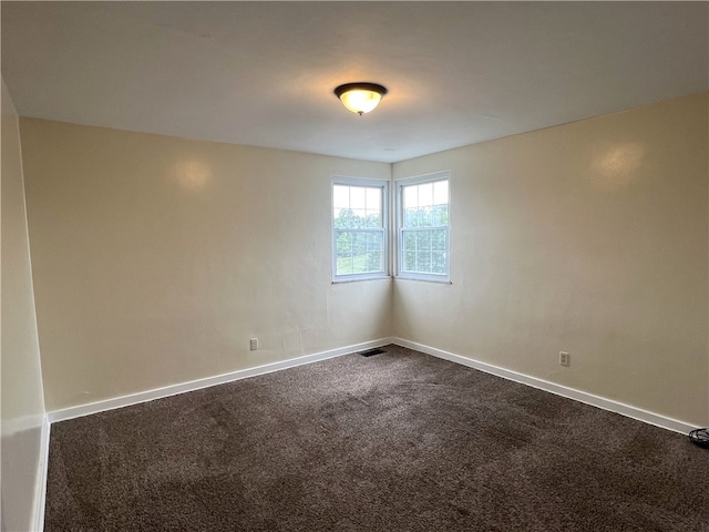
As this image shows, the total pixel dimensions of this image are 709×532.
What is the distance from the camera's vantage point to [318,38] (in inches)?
74.8

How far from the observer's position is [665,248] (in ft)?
9.67

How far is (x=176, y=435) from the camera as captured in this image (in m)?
3.00

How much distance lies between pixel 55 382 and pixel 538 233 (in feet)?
13.9

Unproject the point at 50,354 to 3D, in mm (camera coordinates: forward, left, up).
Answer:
(3217, 2365, -685)

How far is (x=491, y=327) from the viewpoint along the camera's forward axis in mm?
4238

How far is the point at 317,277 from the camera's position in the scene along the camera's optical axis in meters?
4.71

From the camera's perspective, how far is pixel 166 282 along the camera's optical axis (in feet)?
12.2

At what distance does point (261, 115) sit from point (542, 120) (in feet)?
7.32

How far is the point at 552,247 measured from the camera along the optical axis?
367cm

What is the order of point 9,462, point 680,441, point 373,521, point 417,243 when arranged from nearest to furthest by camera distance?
1. point 9,462
2. point 373,521
3. point 680,441
4. point 417,243

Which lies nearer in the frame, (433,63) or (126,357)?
(433,63)

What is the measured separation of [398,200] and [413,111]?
2213 mm

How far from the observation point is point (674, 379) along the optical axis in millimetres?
2973

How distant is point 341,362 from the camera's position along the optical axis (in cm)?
463

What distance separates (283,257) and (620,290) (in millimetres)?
3103

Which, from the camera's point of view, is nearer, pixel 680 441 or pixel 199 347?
pixel 680 441

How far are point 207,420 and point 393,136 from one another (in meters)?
2.89

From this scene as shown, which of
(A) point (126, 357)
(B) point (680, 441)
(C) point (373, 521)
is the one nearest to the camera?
(C) point (373, 521)

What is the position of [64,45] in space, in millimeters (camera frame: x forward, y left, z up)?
(1933, 1354, 1027)

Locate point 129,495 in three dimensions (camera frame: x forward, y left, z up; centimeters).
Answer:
(231, 126, -129)

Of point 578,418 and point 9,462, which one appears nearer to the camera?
point 9,462

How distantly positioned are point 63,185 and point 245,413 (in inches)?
89.6
